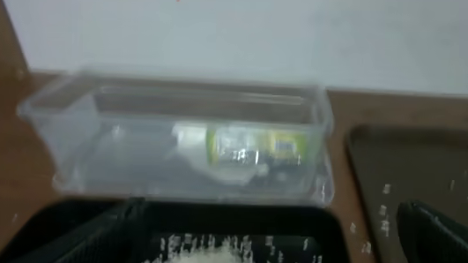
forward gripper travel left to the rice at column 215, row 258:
104 mm
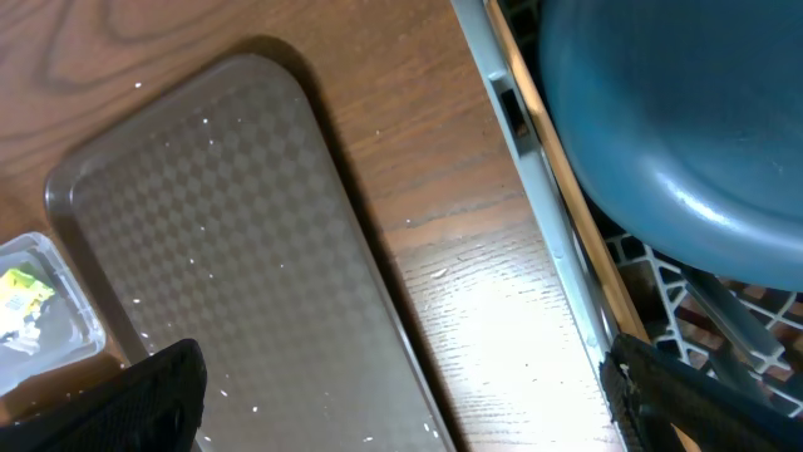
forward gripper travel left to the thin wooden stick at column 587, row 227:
90 mm
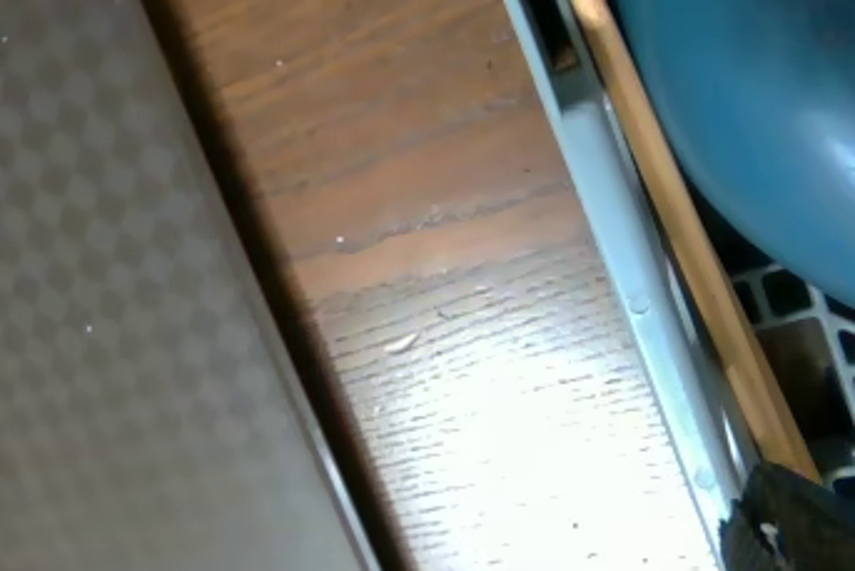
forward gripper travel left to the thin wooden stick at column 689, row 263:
90 mm
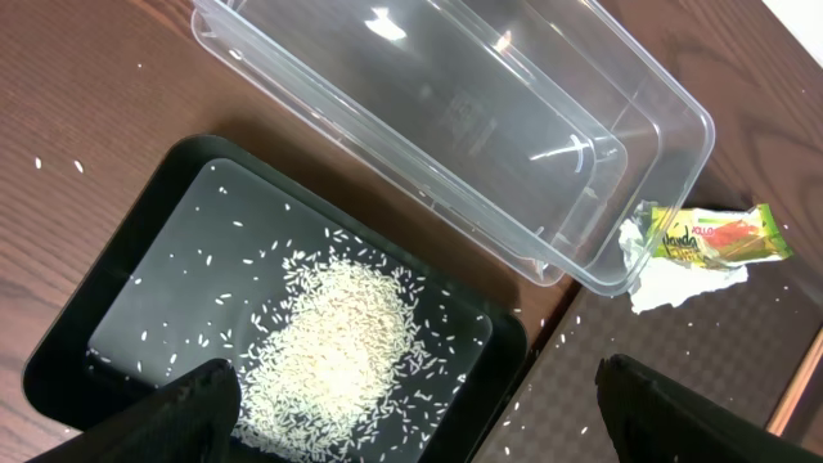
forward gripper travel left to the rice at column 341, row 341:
169 mm
